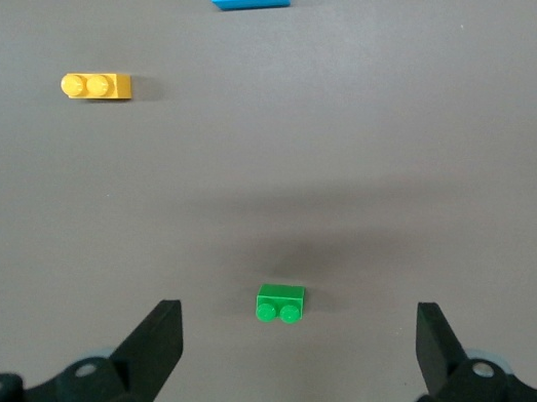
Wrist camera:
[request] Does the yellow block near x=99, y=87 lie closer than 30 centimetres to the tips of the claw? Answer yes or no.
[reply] No.
